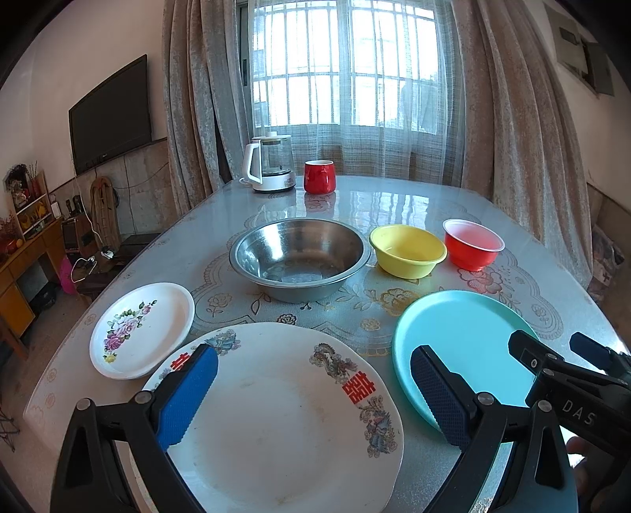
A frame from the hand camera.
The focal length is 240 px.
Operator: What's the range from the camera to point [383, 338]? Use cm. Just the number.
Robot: 24.3
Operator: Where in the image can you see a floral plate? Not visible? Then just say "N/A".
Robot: [142, 330]
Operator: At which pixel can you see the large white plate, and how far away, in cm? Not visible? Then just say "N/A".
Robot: [284, 426], 16.1 cm
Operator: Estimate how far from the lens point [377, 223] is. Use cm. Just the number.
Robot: 48.5
